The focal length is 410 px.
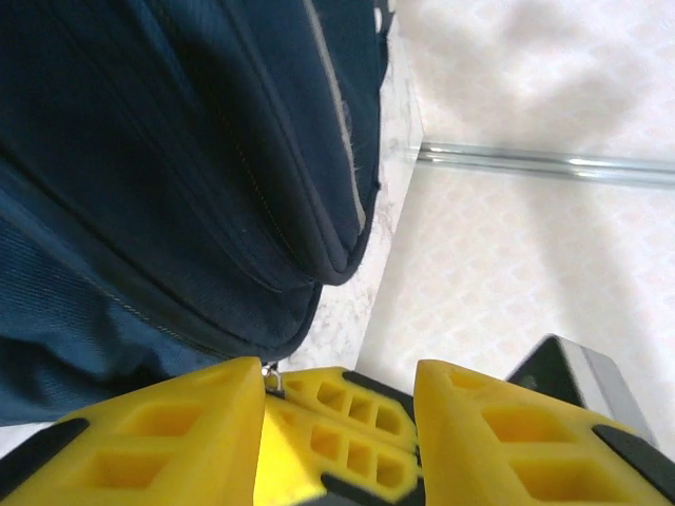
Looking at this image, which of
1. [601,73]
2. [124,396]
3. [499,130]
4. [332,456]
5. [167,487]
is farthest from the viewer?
[499,130]

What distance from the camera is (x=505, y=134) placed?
723 millimetres

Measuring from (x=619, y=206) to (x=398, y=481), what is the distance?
0.735 m

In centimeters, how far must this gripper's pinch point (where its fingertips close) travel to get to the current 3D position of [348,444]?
6.0

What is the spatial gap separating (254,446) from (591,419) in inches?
2.52

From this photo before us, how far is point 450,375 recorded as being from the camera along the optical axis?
0.080m

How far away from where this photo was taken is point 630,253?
0.658 meters

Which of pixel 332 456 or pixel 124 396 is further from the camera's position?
pixel 332 456

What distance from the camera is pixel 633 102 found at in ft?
1.866

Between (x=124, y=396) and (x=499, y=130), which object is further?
(x=499, y=130)

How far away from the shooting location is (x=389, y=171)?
0.665 metres

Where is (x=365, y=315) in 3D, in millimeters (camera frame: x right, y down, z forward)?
(49, 107, 688)

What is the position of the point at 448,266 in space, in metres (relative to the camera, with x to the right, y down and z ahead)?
(0.205, 0.027, 0.752)

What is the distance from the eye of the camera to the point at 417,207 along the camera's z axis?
81.7cm

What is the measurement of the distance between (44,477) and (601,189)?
0.839 meters

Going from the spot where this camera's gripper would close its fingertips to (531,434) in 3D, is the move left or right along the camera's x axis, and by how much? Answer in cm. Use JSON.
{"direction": "right", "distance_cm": 3.2}

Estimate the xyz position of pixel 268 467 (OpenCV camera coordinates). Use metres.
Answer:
(-0.023, 0.072, 0.137)

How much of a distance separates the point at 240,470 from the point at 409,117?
70.5cm

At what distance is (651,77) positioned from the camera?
52.4cm

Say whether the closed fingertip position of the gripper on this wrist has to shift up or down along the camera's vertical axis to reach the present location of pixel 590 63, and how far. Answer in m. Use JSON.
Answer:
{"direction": "up", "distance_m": 0.275}

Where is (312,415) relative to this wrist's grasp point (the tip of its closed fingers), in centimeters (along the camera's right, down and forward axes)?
(-0.9, 2.8, 4.8)

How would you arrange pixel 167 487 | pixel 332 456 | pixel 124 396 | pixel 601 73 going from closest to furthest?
pixel 167 487
pixel 124 396
pixel 332 456
pixel 601 73

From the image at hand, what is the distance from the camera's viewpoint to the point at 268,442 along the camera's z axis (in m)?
0.137

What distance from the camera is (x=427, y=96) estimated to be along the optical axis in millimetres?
703

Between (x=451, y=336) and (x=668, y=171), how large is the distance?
1.443 ft

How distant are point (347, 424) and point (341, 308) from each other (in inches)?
17.30
